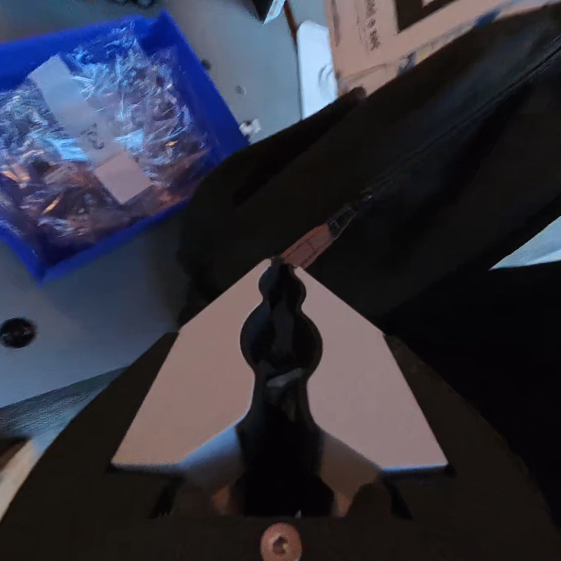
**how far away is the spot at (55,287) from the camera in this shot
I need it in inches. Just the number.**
16.8

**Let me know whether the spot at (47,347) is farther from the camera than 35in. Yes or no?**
no

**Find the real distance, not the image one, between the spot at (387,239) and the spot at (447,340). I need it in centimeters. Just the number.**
13.5

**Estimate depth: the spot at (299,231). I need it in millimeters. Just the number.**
255

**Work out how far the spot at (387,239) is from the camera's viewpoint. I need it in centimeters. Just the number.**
23.2

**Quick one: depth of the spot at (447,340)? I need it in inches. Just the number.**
12.0

